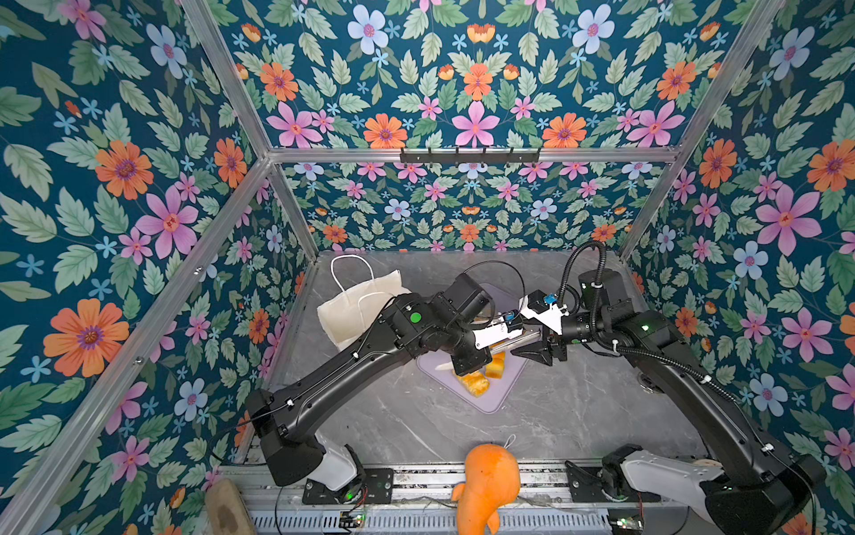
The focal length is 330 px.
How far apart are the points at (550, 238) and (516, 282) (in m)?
0.230
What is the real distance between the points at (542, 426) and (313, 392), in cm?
63.8
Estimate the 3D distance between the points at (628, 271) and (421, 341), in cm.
107.5
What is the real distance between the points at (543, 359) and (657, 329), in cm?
19.3
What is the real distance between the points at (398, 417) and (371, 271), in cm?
39.8
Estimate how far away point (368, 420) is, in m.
0.862
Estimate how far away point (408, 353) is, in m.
0.449
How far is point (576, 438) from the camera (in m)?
0.829
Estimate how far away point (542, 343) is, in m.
0.591
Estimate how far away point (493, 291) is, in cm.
111.2
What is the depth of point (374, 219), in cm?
115.4
